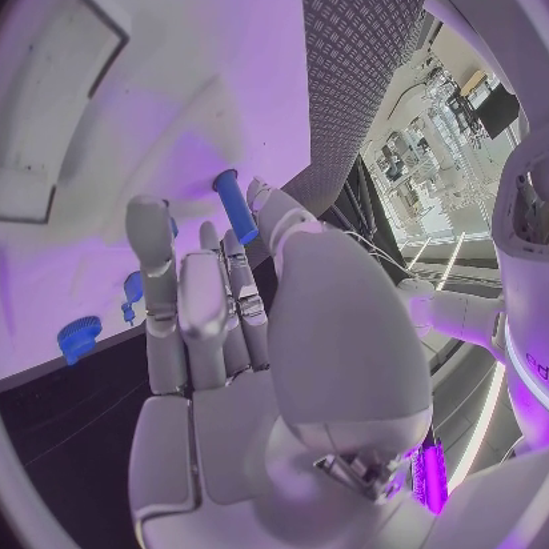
the blue peg at pixel <235, 204> camera depth	4.7 inches
point <441, 343> camera depth	108.2 inches
point <251, 124> camera depth	4.0 inches
